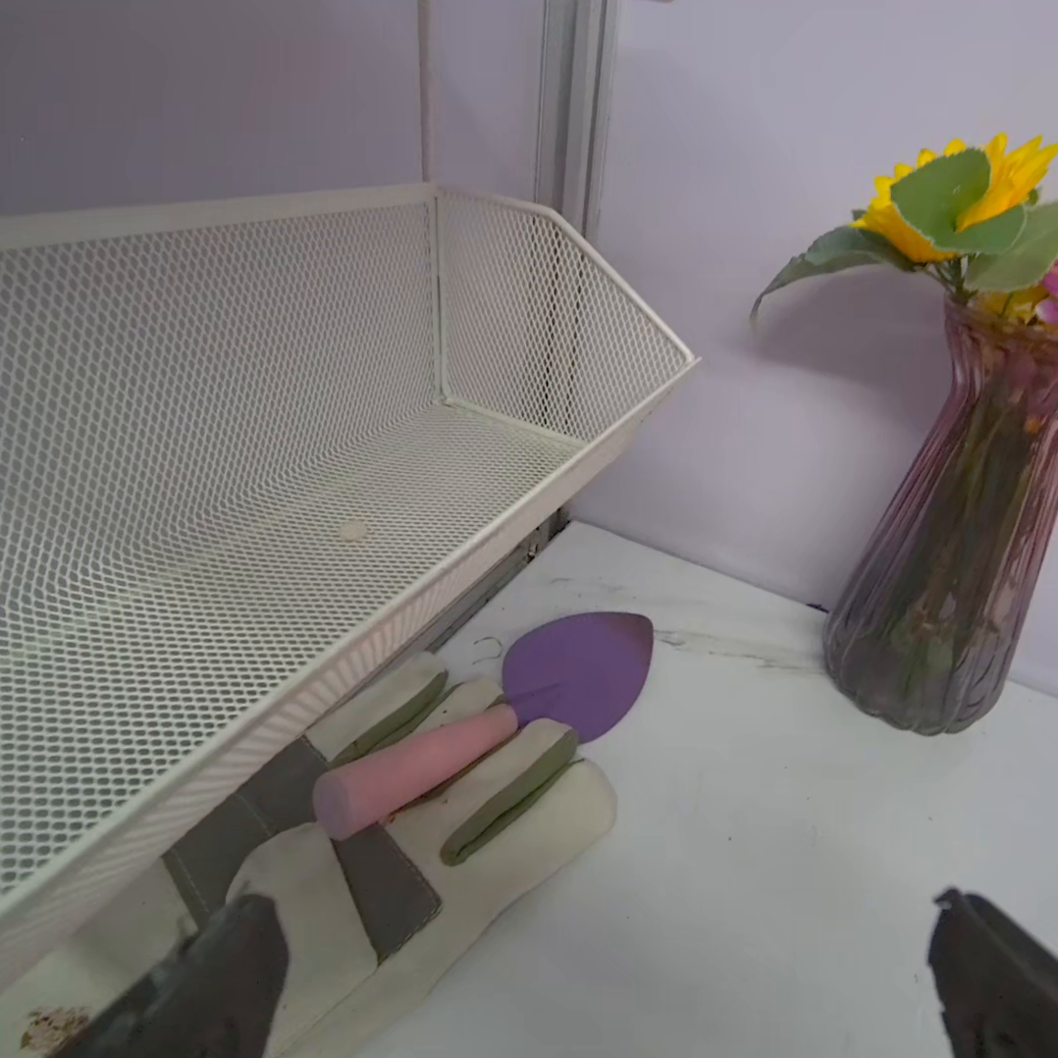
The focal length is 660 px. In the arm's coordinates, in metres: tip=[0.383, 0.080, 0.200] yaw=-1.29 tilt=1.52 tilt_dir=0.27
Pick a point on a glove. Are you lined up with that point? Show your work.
Glove: at (322, 897)
Going straight down, the gripper lands: below the image
Offset right in the image ≈ -0.101 m
Offset up in the image ≈ 0.112 m
Image right, in the arm's axes = (cos(yaw), sin(yaw)) = (cos(-1.29), sin(-1.29)) = (0.277, -0.961)
Image up, in the arm's axes = (-sin(yaw), cos(yaw)) = (0.961, 0.277)
Move = offset right × image right + offset up × image up = -0.101 × (0.277, -0.961) + 0.112 × (0.961, 0.277) = (0.080, 0.128) m
Goal = tip + move = (0.383, 0.080) + (0.080, 0.128) = (0.463, 0.208) m
Length of the move = √(0.080² + 0.128²) = 0.151 m
Lined up (within 0.02 m)? 0.151 ≥ 0.02, so no
